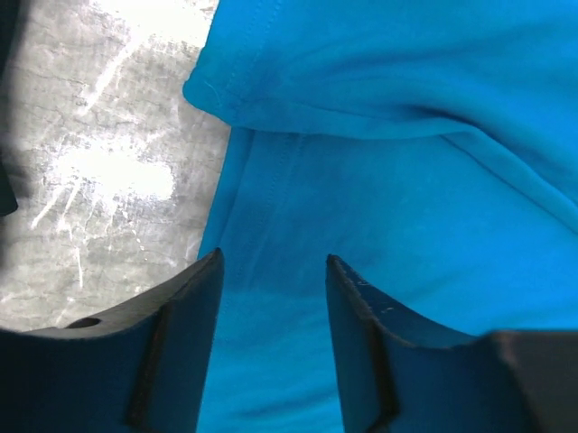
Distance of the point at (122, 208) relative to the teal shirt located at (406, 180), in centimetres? Roughly 13.0 cm.
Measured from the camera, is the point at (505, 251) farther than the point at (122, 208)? Yes.
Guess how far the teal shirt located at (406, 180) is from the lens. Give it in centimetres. Roughly 16.8 cm.
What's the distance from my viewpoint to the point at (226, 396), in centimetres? Roughly 20.2 cm.
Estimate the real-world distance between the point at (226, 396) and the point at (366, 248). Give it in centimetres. Roughly 11.7 cm.
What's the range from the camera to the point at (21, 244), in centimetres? Roughly 15.3 cm.
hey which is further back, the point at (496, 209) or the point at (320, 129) The point at (496, 209).
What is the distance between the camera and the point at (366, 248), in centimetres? Roughly 17.9 cm.
